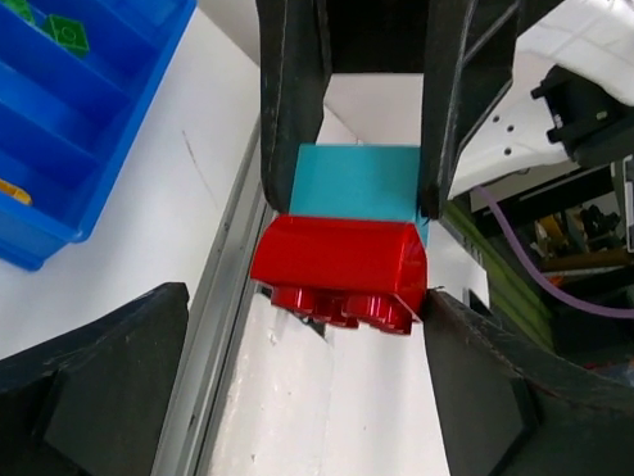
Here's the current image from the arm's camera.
| depth of the point at (620, 96) | 39 cm |
| range the point at (146, 429) to the point at (49, 420) | 4 cm |
| closer one (the point at (334, 96), the point at (146, 429)) | the point at (146, 429) |
| distance to the point at (521, 208) minus distance to the point at (49, 420) | 349 cm |
